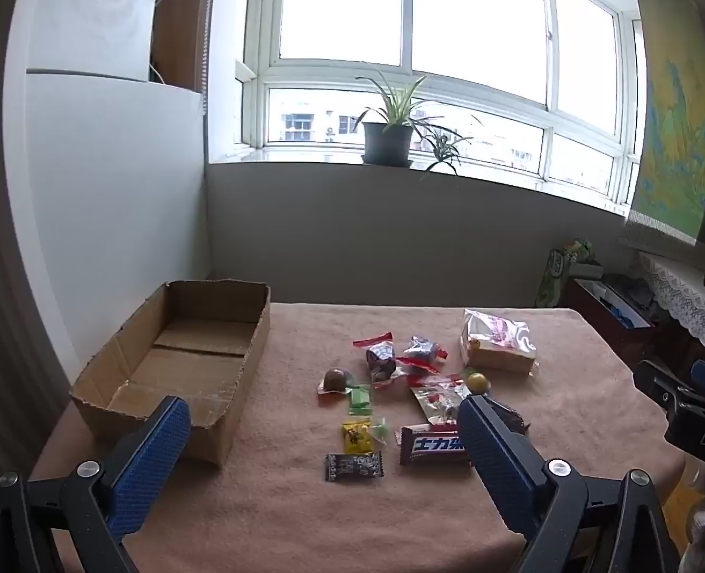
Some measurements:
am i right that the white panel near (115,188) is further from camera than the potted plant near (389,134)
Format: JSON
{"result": false}

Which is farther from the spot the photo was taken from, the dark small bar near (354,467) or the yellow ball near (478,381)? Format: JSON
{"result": "yellow ball"}

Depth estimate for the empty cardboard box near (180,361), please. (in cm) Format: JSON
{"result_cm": 36.1}

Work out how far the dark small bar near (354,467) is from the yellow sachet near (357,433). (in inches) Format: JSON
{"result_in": 1.5}

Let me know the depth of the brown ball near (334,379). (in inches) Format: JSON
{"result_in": 13.9}

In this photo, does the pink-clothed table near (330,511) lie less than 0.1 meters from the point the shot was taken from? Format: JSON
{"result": false}

